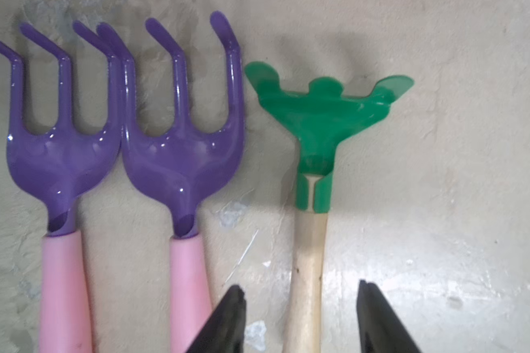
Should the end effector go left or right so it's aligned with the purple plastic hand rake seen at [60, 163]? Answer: left
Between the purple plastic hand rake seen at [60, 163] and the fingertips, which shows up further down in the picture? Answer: the fingertips
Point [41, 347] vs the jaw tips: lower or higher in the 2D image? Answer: lower
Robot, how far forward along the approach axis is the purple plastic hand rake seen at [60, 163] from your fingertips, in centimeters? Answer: roughly 7.4 centimeters
